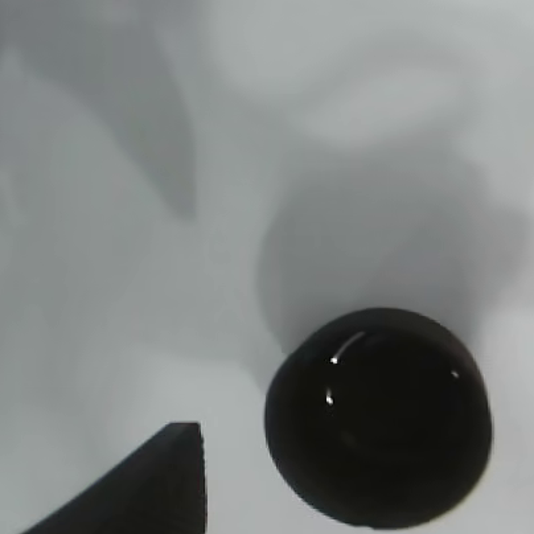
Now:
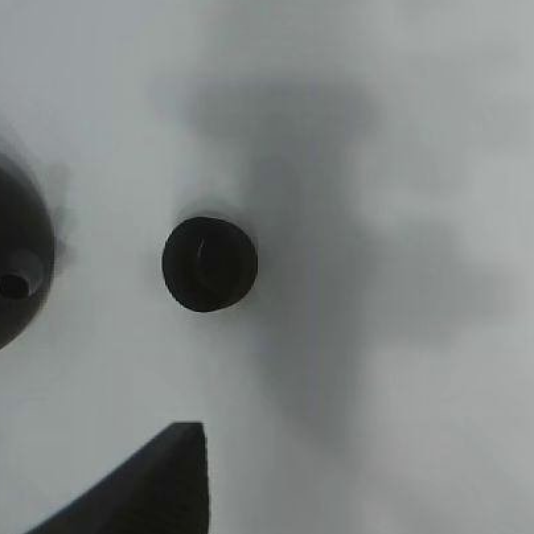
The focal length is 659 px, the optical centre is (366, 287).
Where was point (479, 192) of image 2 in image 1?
out of view
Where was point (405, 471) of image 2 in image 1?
out of view
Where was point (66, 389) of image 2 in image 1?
out of view
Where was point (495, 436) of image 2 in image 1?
out of view
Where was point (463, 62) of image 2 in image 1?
out of view
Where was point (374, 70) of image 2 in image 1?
out of view
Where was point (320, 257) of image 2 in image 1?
out of view
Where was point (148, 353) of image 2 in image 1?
out of view
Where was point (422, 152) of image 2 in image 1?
out of view
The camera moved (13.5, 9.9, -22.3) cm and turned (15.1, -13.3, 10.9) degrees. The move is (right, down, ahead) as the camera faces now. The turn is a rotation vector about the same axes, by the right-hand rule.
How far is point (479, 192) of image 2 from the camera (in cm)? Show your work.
Same point in image 1: out of view, so can't triangulate
Depth ≈ 30.8 cm
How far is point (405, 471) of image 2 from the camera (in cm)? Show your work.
Same point in image 1: out of view, so can't triangulate
Depth ≈ 33.0 cm
